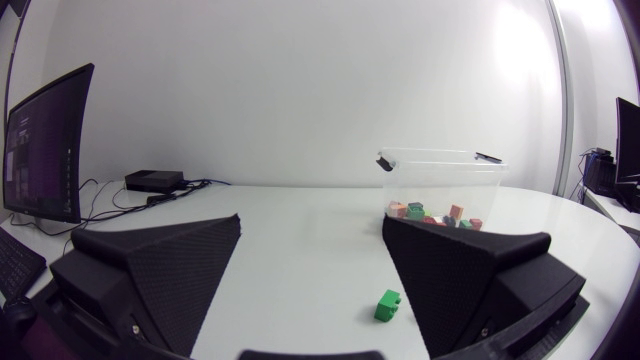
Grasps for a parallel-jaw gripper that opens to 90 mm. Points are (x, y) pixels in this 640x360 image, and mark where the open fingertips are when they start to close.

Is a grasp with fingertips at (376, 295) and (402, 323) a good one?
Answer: Yes

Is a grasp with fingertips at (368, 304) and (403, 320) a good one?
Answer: Yes

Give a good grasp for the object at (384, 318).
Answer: [[372, 305], [402, 315]]

